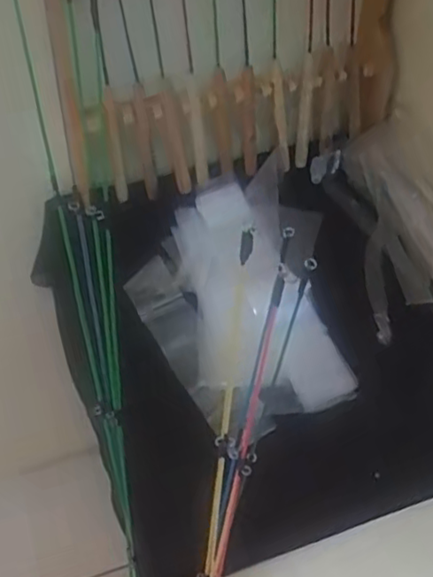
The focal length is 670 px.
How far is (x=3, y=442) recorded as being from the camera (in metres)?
1.368

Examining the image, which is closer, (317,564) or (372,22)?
(317,564)

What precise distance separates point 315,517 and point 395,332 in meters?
0.258

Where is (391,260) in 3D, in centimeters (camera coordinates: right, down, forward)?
(23.8, -3.8, 90.3)

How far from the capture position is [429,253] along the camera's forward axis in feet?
2.898

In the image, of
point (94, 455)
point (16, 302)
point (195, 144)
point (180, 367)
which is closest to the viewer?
point (180, 367)

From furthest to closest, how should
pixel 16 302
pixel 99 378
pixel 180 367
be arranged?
pixel 16 302
pixel 180 367
pixel 99 378

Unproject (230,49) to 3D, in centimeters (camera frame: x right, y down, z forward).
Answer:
(2.1, -35.8, 100.0)

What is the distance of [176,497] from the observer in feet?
2.866

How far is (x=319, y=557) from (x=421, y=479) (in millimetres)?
133

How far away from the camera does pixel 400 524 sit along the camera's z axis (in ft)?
2.145

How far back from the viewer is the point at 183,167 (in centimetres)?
101.4

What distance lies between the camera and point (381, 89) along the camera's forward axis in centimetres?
105.9

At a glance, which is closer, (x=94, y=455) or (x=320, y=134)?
(x=320, y=134)

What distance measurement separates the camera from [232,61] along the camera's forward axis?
98.9cm

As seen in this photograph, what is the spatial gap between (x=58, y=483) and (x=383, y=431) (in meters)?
0.922

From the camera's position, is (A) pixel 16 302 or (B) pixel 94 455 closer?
(A) pixel 16 302

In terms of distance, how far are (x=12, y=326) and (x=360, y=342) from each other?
2.028 feet

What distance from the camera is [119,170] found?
1009 mm

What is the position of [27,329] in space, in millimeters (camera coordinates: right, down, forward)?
(-324, 71, 1158)

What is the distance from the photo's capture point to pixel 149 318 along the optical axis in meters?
0.830

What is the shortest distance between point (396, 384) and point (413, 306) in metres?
0.121

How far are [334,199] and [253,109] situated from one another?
0.180 metres
